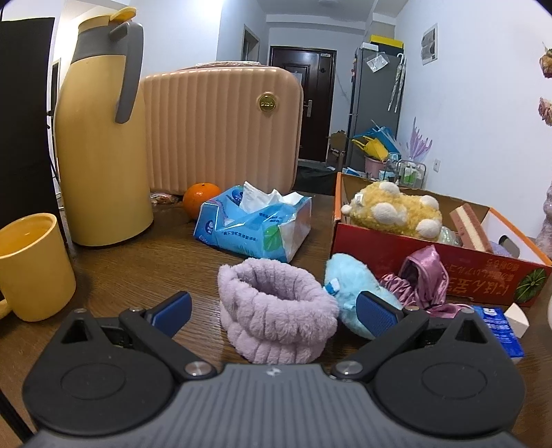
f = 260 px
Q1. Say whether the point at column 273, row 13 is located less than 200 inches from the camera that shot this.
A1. yes

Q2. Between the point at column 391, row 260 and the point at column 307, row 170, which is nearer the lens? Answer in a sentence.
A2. Weighing the point at column 307, row 170 against the point at column 391, row 260 for camera distance, the nearer is the point at column 391, row 260.

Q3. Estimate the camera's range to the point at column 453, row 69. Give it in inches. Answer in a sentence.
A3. The range from the camera to the point at column 453, row 69 is 46.0 inches.

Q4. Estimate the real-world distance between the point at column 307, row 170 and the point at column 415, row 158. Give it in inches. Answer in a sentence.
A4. Measured point to point, the point at column 307, row 170 and the point at column 415, row 158 are 52.6 inches apart.

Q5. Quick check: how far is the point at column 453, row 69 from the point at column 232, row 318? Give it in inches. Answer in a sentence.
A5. Taking depth into account, the point at column 453, row 69 and the point at column 232, row 318 are 77.1 inches apart.

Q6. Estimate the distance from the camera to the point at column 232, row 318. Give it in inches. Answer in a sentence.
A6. Looking through the camera, the point at column 232, row 318 is about 6.9 inches away.

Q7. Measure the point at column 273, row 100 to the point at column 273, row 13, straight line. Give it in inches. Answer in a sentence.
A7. The direct distance between the point at column 273, row 100 and the point at column 273, row 13 works out to 176.8 inches.

